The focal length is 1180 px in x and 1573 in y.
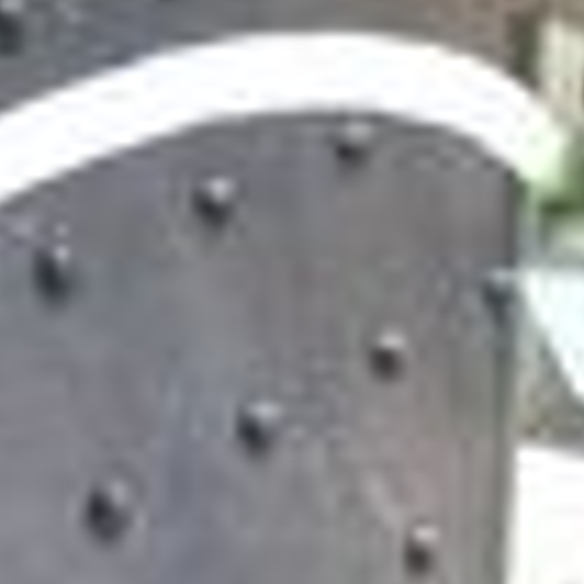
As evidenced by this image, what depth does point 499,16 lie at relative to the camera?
195 mm

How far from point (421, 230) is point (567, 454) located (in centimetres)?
3.6

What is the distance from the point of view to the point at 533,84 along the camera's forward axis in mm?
197

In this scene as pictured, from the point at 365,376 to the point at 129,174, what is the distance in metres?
0.04

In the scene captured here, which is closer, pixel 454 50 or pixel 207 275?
pixel 207 275

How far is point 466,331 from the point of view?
0.626ft

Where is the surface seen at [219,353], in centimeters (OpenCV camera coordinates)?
(-1.0, 0.6, 16.4)

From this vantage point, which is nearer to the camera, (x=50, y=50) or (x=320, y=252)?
(x=50, y=50)

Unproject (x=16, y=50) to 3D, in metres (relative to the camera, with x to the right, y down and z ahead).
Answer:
(-0.035, -0.023, 0.147)

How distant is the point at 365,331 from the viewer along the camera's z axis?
0.18m

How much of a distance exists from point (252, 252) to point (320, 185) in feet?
0.05

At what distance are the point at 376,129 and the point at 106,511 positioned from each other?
0.197 feet

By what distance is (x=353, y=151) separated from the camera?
18.0cm

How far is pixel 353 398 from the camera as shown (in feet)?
0.58

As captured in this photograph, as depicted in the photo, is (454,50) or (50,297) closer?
(50,297)

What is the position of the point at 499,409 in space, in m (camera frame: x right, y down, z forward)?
(0.035, 0.015, 0.196)

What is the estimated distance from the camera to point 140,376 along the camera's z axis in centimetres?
15.7

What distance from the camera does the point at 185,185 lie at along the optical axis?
0.527 ft

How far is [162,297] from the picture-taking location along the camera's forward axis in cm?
15.9

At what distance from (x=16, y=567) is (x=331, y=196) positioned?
0.203 feet

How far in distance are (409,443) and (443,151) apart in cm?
3.5
